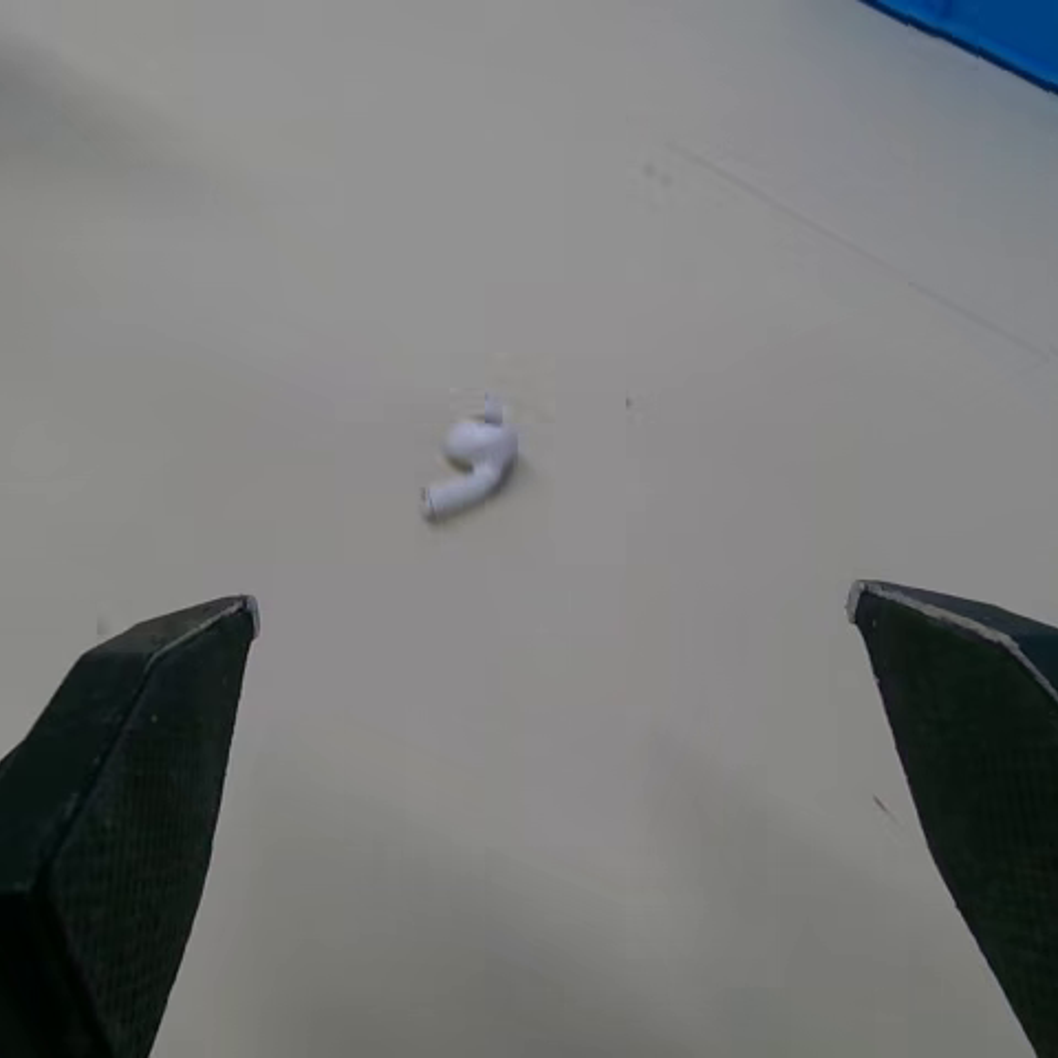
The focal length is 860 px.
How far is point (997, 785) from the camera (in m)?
0.074
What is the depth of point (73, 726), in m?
0.067
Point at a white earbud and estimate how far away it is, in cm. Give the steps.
Location: (481, 441)
Endpoints: (445, 451), (502, 479)
Size in the image = √((502 - 445)² + (479 - 451)²) = 64 px
Real size ≈ 1.6 cm
Depth = focal length · real size / size in the image = 860 · 1.6 / 64 = 21.5 cm
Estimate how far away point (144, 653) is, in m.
0.076
